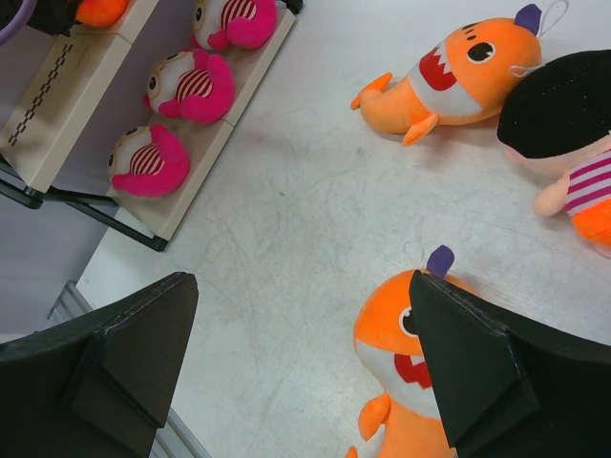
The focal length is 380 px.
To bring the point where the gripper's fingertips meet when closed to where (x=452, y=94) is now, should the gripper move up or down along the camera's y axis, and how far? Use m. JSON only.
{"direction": "up", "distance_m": 0.152}

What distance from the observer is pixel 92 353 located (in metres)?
0.079

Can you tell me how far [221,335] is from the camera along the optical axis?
20.74 inches

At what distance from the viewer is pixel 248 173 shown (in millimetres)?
610

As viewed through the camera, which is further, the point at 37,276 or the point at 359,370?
the point at 37,276

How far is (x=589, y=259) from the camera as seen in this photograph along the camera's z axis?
1.098ft

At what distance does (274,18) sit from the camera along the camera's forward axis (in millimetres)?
637

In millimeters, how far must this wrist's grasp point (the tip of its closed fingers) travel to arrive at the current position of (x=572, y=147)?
291

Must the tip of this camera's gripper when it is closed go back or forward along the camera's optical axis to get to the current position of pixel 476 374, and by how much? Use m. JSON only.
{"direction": "back", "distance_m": 0.056}

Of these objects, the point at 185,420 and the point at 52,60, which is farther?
the point at 52,60

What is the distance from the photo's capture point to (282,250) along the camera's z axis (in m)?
0.521

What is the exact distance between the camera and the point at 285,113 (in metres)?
0.610

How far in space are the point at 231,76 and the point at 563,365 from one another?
0.642 m

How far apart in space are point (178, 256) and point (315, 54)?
40.8 cm

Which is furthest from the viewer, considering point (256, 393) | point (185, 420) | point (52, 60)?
point (52, 60)

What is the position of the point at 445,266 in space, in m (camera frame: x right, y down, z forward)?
(0.122, 0.034, 0.323)

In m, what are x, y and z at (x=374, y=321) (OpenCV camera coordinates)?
(0.061, 0.080, 0.323)

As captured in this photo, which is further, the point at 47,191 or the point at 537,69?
the point at 47,191

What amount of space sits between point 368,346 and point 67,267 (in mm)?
709

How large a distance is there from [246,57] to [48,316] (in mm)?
663

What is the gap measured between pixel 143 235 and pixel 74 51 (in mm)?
302

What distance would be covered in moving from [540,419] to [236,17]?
2.207 ft

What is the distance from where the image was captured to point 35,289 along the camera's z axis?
0.743m

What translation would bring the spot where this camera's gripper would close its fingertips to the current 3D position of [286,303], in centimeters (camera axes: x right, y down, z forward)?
(-1.9, 8.0, 33.8)

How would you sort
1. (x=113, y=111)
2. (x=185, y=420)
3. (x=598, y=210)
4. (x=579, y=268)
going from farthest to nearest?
(x=113, y=111) → (x=185, y=420) → (x=579, y=268) → (x=598, y=210)

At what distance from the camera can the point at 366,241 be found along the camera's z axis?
457 millimetres

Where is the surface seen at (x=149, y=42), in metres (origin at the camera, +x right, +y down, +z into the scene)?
(-0.293, -0.353, 0.708)
